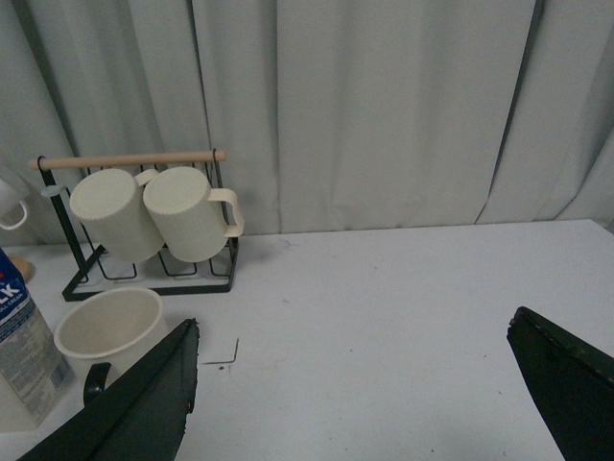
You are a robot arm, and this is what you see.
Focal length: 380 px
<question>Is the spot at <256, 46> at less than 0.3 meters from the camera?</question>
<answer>no</answer>
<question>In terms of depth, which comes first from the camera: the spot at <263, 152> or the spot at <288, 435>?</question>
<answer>That's the spot at <288, 435>.</answer>
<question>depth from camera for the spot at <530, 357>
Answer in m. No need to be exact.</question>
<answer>About 0.09 meters from the camera.</answer>
